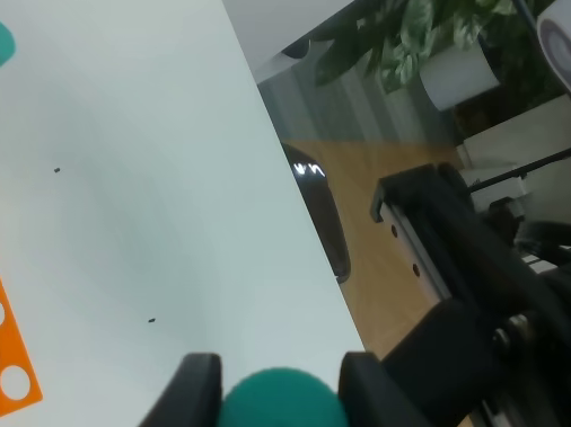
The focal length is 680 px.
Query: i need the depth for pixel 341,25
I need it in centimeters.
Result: 194.2cm.
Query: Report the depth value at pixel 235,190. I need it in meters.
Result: 0.655m.
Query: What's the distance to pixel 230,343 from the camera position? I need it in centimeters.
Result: 56.4cm.
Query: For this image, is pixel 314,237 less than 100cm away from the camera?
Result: Yes.
